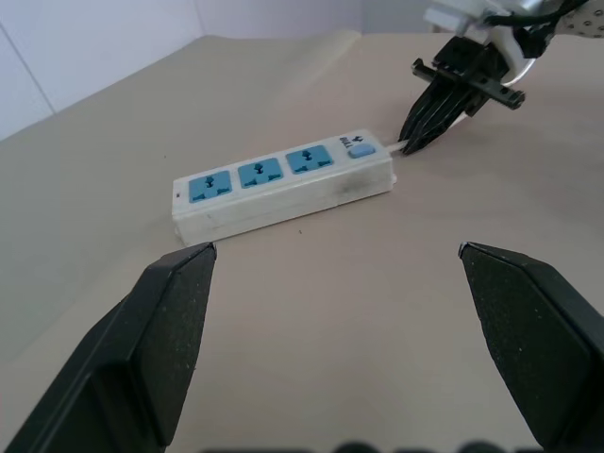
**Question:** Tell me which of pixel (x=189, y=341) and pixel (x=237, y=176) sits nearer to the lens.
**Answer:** pixel (x=189, y=341)

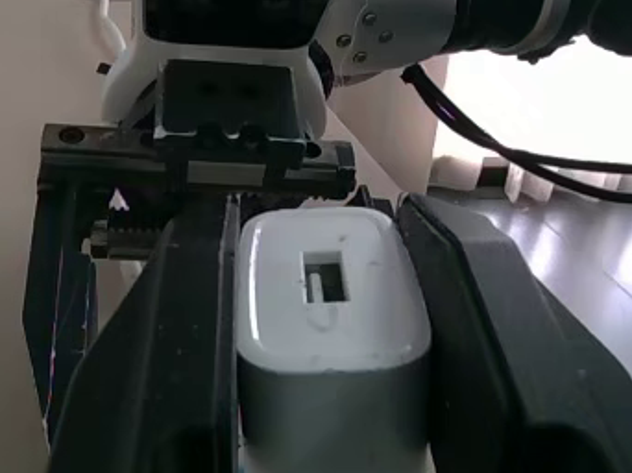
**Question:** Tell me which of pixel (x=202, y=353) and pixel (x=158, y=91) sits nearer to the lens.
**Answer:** pixel (x=202, y=353)

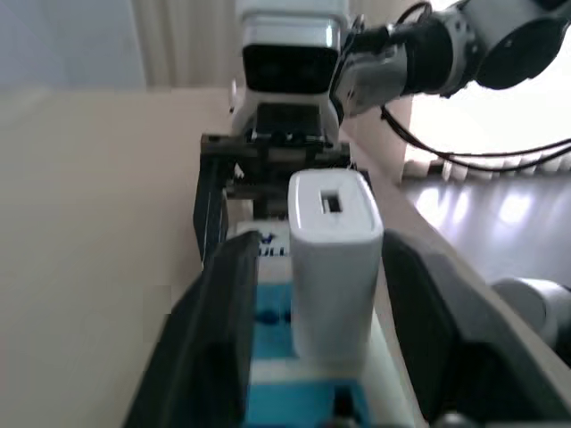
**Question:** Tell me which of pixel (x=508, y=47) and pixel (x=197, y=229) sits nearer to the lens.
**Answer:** pixel (x=197, y=229)

